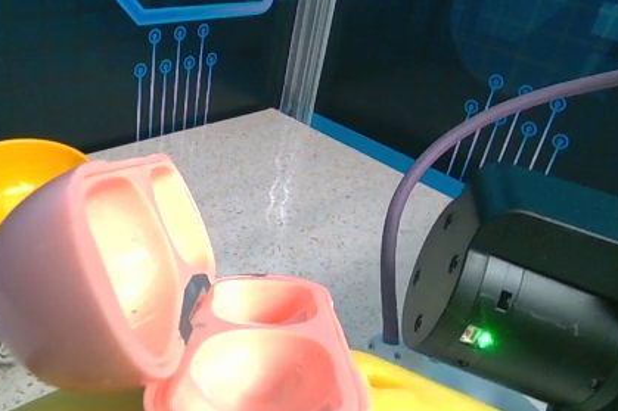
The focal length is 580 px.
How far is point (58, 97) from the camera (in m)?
0.61
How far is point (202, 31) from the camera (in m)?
0.71
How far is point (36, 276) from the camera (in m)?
0.06
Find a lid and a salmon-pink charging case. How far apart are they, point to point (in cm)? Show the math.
Lid: at (93, 261), depth ≈ 5.5 cm
Salmon-pink charging case: at (257, 404), depth ≈ 6.4 cm
Difference in the image plane ≈ 2.4 cm
Depth difference = 6.4 - 5.5 = 0.9 cm
Straight-line distance = √(difference in the image plane² + depth difference²) = √(2.4² + 0.9²) = 2.6 cm
